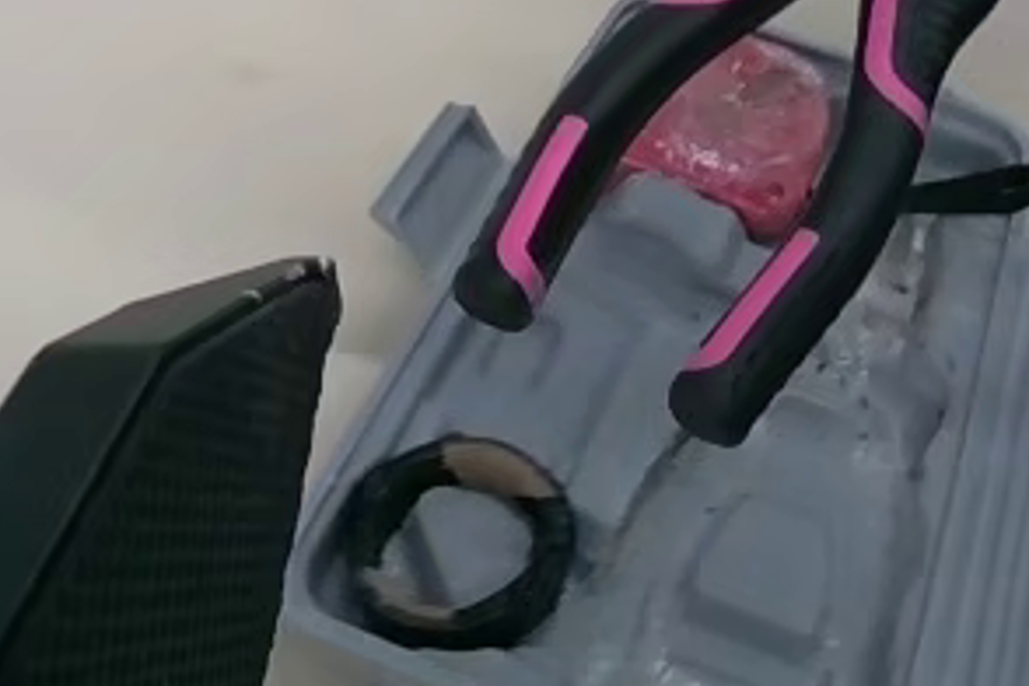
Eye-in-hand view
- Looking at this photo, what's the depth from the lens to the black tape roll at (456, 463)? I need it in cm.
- about 27.5 centimeters
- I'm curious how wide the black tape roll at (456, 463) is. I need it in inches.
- about 1.8 inches
